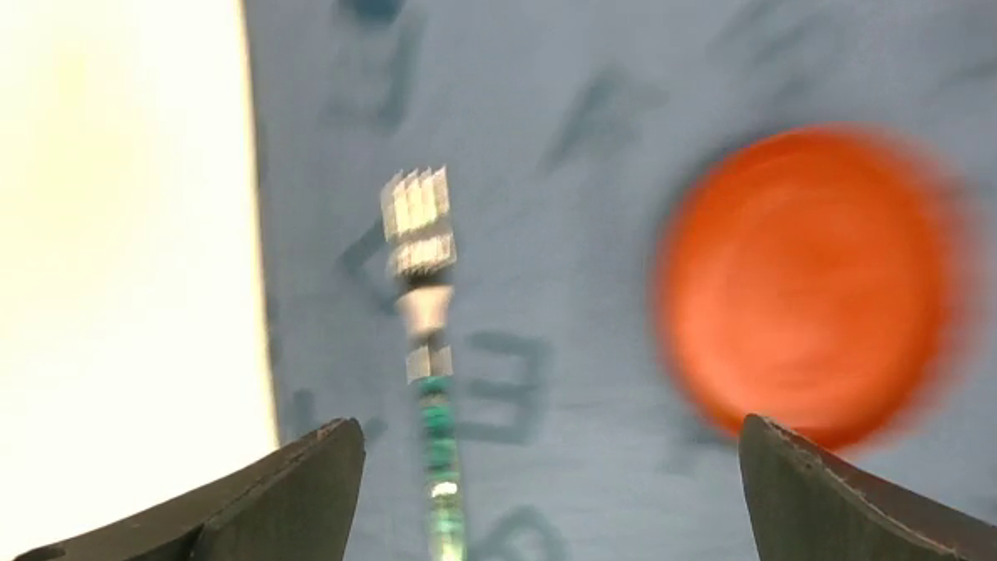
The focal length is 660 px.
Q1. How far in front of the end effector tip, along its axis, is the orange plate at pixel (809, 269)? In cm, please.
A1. Approx. 19.8 cm

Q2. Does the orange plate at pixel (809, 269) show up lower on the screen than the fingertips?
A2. No

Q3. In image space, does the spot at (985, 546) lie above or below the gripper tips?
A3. Below

